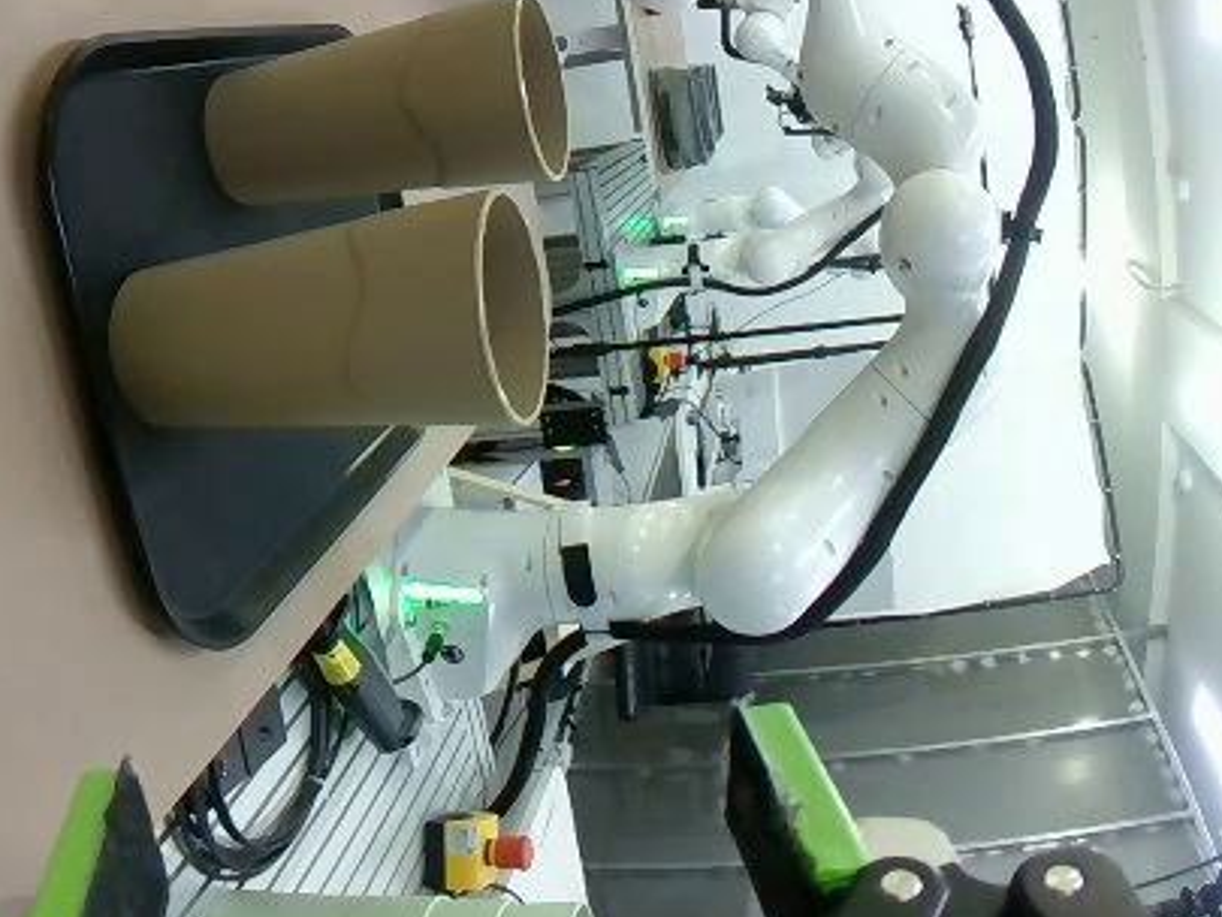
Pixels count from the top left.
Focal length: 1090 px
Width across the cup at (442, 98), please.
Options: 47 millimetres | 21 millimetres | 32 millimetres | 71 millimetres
71 millimetres
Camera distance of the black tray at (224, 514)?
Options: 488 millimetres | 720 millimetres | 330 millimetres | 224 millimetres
488 millimetres
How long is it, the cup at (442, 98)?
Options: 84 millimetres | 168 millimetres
168 millimetres
